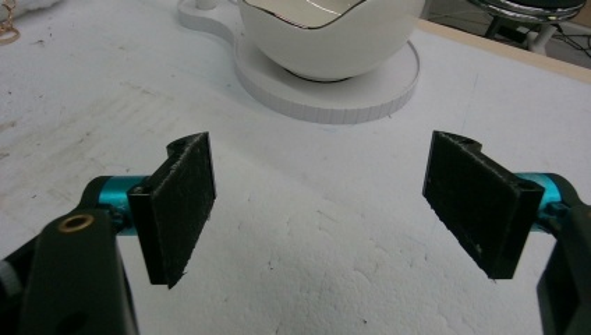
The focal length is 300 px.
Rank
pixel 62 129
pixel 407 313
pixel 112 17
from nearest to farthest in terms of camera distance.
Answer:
pixel 407 313 < pixel 62 129 < pixel 112 17

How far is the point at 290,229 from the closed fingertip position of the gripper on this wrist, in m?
0.070

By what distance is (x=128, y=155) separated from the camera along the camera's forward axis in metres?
0.202

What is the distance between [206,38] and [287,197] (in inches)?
7.90

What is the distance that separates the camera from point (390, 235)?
17.6 cm

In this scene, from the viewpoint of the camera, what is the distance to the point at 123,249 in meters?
0.162

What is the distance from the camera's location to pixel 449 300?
155 mm

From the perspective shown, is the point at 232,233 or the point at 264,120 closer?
the point at 232,233

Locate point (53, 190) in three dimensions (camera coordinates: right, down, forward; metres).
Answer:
(-0.146, 0.014, 0.182)

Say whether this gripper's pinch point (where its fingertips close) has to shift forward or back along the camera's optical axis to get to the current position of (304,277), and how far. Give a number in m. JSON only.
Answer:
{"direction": "forward", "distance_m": 0.046}

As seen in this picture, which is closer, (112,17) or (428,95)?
(428,95)

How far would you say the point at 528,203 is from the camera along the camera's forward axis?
0.072 m

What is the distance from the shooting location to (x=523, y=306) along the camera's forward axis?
15.5cm

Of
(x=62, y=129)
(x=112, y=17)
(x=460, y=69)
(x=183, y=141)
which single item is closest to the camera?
(x=183, y=141)

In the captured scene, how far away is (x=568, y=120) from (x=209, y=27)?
333 mm

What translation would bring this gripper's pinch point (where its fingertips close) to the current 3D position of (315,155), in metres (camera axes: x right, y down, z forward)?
(0.006, -0.014, 0.098)

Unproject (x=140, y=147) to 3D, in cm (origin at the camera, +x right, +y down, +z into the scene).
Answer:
(-10.6, -1.4, 20.7)

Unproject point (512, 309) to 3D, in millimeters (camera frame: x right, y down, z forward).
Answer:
(111, 73, 153)

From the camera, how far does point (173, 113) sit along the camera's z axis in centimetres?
22.9

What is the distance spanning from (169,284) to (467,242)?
85 millimetres

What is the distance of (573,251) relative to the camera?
0.063 metres

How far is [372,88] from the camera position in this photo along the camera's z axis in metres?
0.242

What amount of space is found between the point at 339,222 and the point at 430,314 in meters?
0.065

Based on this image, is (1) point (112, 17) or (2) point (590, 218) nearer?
(2) point (590, 218)

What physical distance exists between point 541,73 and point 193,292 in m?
0.362

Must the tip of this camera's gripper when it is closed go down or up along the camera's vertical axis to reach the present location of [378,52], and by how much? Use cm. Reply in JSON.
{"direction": "up", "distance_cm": 8.3}

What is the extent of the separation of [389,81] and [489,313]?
175 millimetres
